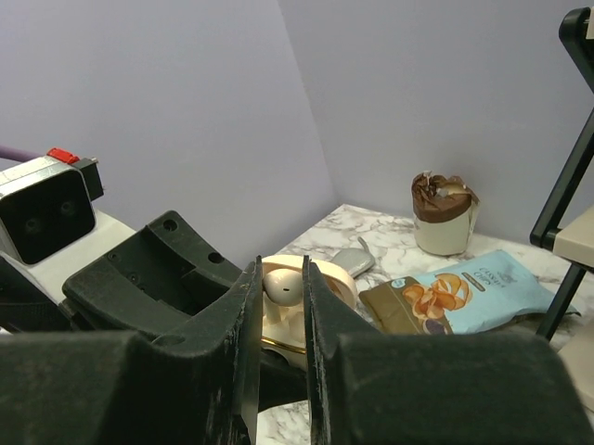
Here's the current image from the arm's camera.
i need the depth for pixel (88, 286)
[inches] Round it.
7 inches

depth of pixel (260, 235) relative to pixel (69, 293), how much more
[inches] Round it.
30 inches

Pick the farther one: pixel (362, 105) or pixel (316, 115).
pixel (316, 115)

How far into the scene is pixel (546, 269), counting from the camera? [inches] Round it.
25 inches

